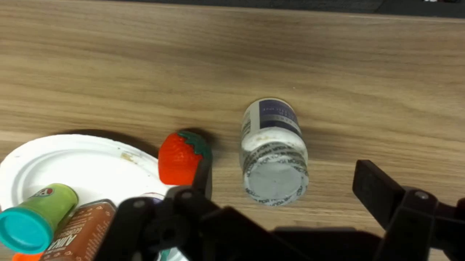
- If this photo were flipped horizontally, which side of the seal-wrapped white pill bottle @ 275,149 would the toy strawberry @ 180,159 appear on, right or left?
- right
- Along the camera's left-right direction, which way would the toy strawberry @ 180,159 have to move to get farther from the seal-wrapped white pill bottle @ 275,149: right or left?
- left
